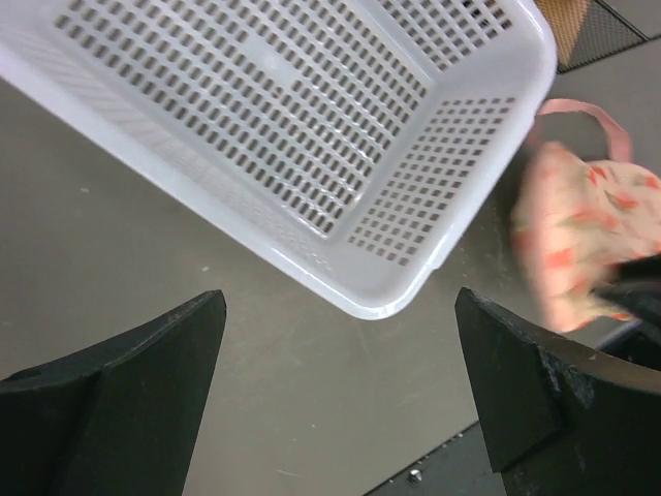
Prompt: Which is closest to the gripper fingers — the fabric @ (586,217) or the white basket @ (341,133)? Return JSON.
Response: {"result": "white basket"}

